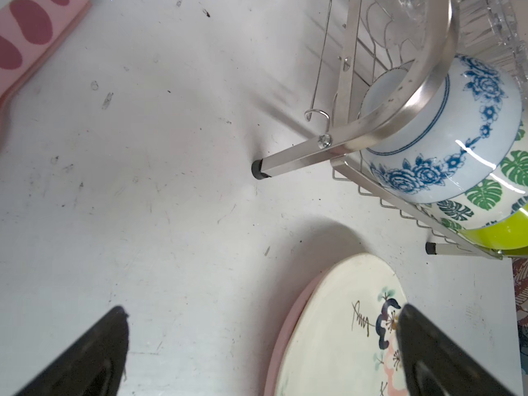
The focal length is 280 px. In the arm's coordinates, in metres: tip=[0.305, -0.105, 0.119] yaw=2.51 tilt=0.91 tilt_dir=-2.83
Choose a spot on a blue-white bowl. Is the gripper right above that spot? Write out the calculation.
Blue-white bowl: pixel (450, 146)
Going straight down, the gripper lands at: (156, 276)
Gap right in the image ≈ 0.140 m
Gap up in the image ≈ 0.075 m
Image right, in the arm's axes = (cos(yaw), sin(yaw)) = (cos(2.51), sin(2.51)) = (-0.807, 0.590)
Image up, in the arm's axes = (-sin(yaw), cos(yaw)) = (-0.590, -0.807)
Move = gap right · image right + gap up · image up = 0.140 · (-0.807, 0.590) + 0.075 · (-0.590, -0.807) = (-0.157, 0.022) m
New position = tip + move = (0.305, -0.105) + (-0.157, 0.022) = (0.148, -0.083) m
Distance to move = √((-0.157)² + 0.022²) = 0.159 m
Lined up (within 0.02 m)? 0.159 ≥ 0.02, so no
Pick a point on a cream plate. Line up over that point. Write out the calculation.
Cream plate: pixel (341, 369)
Going straight down, the gripper lands at: (156, 276)
Gap right in the image ≈ 0.163 m
Gap up in the image ≈ -0.086 m
Image right, in the arm's axes = (cos(yaw), sin(yaw)) = (cos(2.51), sin(2.51)) = (-0.807, 0.590)
Image up, in the arm's axes = (-sin(yaw), cos(yaw)) = (-0.590, -0.807)
Move = gap right · image right + gap up · image up = 0.163 · (-0.807, 0.590) + (-0.086) · (-0.590, -0.807) = (-0.081, 0.166) m
New position = tip + move = (0.305, -0.105) + (-0.081, 0.166) = (0.224, 0.061) m
Distance to move = √((-0.081)² + 0.166²) = 0.185 m
Lined up to begin with (within 0.02 m)? 0.185 ≥ 0.02, so no
